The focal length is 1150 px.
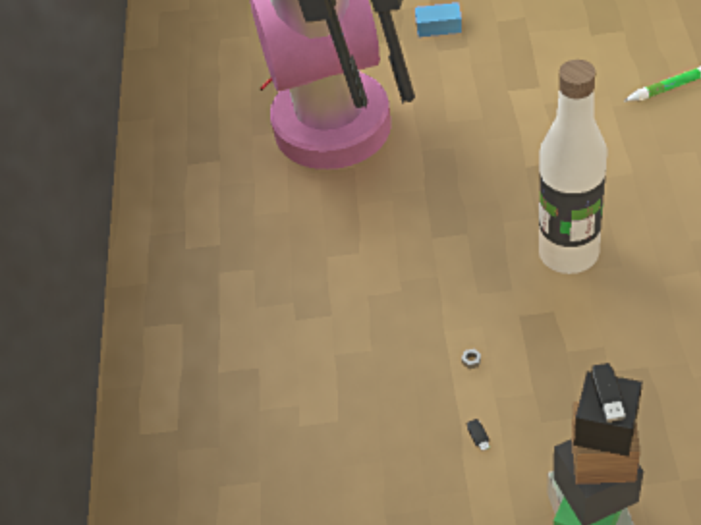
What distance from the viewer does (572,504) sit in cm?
86.9

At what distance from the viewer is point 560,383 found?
103.4cm

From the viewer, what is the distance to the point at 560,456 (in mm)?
852

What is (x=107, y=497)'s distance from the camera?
101.9 cm

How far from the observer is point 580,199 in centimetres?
103.1

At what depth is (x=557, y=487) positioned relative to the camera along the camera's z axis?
0.926 metres

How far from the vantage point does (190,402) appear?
1072mm
